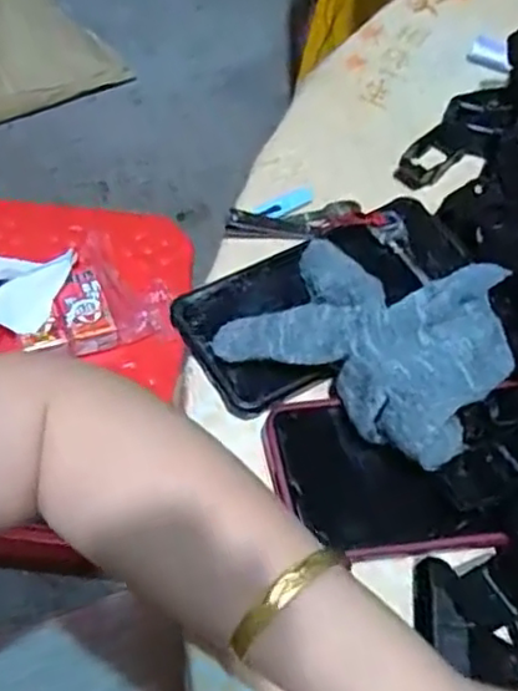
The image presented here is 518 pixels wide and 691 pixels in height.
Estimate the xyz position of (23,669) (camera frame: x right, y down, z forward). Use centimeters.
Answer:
(-17.1, 23.4, 49.5)

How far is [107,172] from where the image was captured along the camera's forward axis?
1651 millimetres

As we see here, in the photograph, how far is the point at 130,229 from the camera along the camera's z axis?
81.5 cm

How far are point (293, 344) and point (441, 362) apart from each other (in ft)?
0.219

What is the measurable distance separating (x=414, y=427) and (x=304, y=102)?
258 millimetres

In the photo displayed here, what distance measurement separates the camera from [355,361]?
0.344m

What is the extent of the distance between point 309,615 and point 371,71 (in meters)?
0.386

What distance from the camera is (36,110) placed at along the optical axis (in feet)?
5.293

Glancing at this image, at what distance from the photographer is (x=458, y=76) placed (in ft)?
1.764

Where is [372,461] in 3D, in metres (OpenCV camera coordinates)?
(0.051, 0.056, 0.361)

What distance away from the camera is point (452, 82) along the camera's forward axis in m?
0.533

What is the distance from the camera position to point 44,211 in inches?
32.16

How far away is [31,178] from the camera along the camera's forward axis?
155.0cm

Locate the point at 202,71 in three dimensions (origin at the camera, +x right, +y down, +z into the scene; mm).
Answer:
(-159, -703, 1888)

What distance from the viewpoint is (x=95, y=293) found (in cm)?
72.5

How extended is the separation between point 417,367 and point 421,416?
0.022 m
